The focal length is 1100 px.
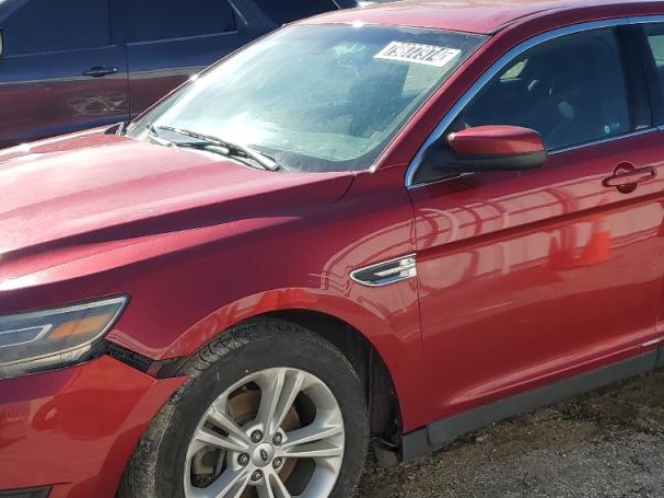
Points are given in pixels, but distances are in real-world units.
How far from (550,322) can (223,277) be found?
1.33m

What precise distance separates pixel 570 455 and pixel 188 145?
6.20 feet

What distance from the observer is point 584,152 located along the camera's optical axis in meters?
4.01

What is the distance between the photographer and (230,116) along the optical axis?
4270 mm

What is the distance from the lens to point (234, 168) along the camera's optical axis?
3.74 m

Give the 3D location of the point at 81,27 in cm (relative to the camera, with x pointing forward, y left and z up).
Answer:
(760, 170, 150)

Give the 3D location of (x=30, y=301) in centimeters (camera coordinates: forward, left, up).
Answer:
(298, 81, -14)

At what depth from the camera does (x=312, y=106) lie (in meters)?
4.08

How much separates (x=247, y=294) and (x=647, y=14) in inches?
86.6

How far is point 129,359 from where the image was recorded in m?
3.04

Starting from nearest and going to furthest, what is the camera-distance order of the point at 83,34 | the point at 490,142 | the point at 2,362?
the point at 2,362 → the point at 490,142 → the point at 83,34

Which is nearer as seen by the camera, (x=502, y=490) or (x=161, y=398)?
(x=161, y=398)

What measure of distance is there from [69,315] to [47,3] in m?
5.03

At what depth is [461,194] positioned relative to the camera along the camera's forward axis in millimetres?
3660

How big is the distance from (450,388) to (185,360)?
1.02 metres

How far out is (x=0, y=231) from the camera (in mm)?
3332

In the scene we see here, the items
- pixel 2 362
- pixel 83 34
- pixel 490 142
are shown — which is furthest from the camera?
pixel 83 34

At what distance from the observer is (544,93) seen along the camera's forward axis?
4034 mm

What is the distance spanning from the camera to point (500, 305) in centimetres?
377

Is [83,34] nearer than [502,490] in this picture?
No

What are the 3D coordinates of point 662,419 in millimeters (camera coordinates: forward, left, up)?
(4585, -1394, -720)

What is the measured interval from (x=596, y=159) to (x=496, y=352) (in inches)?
32.4

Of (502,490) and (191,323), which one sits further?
(502,490)
